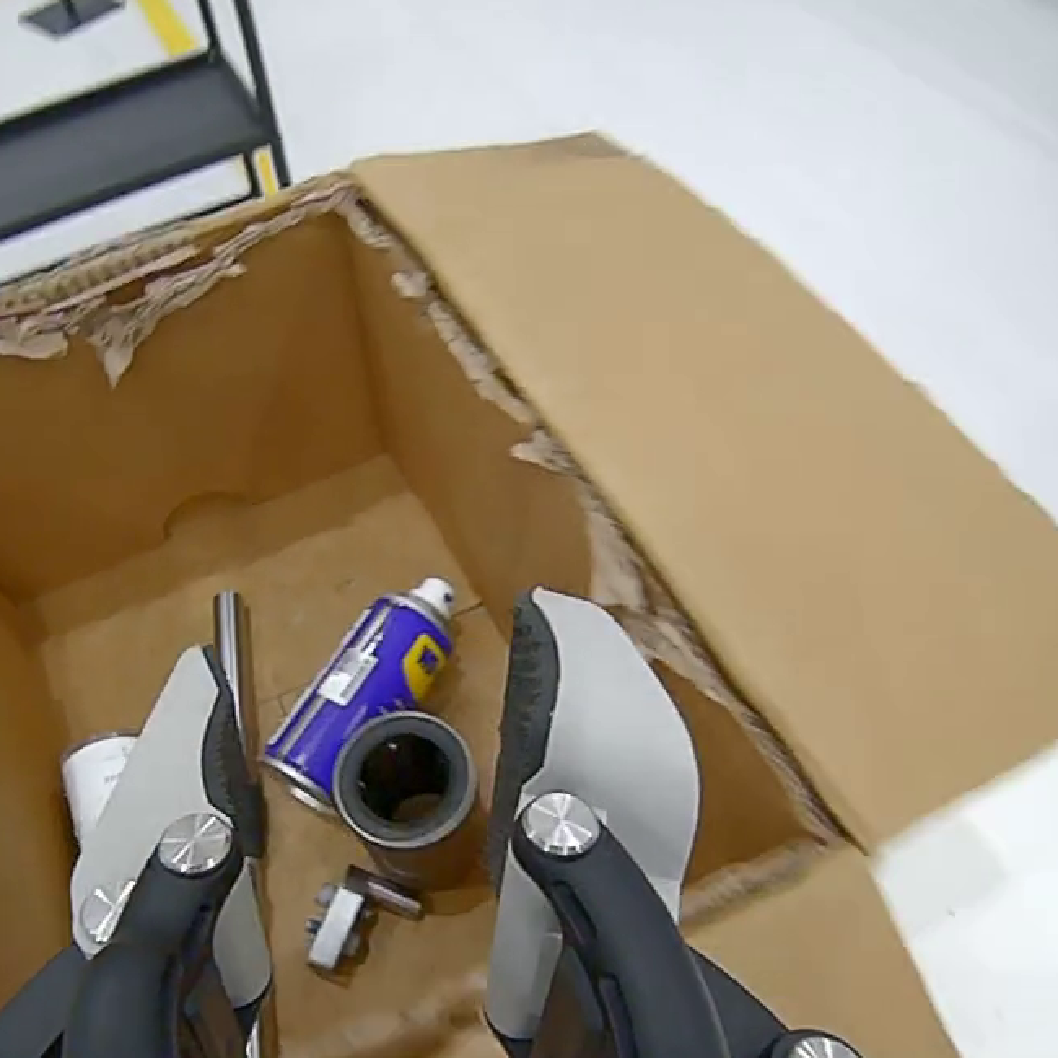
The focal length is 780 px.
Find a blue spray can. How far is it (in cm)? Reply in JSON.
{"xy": [370, 673], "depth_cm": 33.1}
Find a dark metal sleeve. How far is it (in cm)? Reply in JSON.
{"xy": [414, 785], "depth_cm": 30.8}
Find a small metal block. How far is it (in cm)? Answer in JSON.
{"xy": [344, 923], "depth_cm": 30.2}
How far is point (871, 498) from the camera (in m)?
0.21
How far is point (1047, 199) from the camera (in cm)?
148.0
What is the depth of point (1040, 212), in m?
1.47
